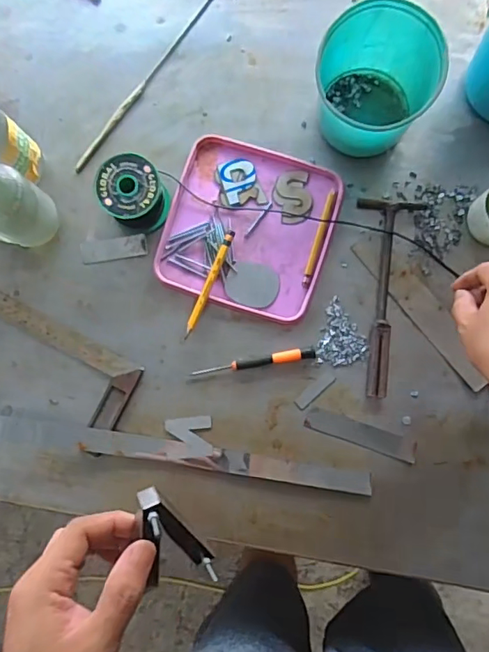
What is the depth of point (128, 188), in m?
0.544
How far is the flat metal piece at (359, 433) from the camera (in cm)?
58.1
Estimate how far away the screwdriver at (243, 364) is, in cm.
58.4
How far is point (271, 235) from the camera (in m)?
0.594
